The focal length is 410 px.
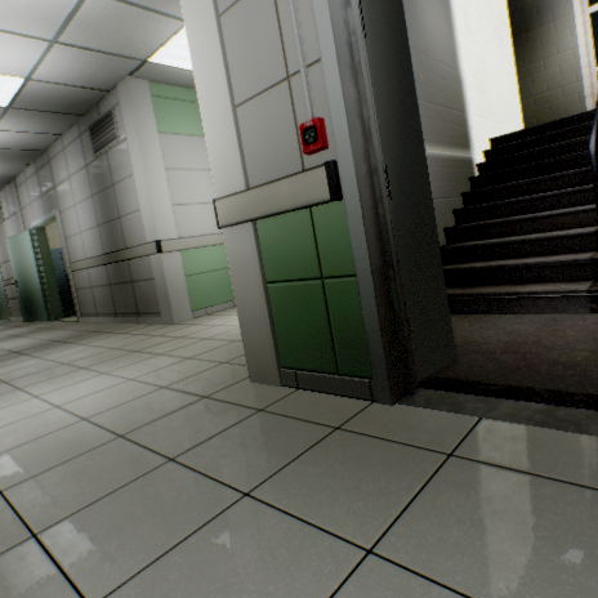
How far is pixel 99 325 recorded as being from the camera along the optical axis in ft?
23.0

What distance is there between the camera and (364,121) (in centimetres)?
183

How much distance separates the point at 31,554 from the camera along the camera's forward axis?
136 cm

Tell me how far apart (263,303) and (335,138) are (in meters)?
1.02

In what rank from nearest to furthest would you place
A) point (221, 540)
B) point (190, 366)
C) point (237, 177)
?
1. point (221, 540)
2. point (237, 177)
3. point (190, 366)

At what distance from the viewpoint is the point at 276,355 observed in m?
2.42

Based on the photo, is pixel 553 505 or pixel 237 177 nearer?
pixel 553 505

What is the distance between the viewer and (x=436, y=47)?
169 inches

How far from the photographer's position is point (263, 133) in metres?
2.13

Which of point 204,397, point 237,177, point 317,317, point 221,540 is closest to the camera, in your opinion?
point 221,540

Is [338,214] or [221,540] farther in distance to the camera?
[338,214]

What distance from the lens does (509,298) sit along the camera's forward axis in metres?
3.10

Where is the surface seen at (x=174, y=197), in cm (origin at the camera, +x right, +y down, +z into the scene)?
(-172, -143, 567)

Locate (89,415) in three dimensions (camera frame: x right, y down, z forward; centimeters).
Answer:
(-124, 68, 256)

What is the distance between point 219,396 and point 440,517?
1.55 metres

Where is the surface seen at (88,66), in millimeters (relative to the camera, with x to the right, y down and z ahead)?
(-2506, -2787, 4761)

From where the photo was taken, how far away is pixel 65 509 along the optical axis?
1.58 m

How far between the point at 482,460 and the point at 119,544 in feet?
3.83

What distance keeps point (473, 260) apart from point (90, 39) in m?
4.54

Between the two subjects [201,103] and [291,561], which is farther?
[201,103]

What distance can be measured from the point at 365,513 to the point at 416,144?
173 cm

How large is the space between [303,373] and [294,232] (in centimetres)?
77

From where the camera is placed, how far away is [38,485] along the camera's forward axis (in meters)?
1.80
